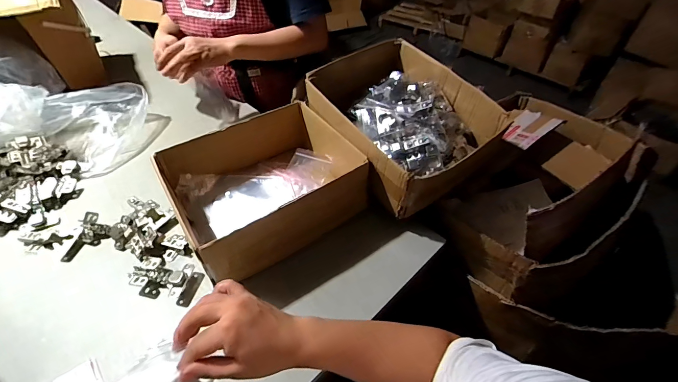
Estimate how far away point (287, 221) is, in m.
0.59
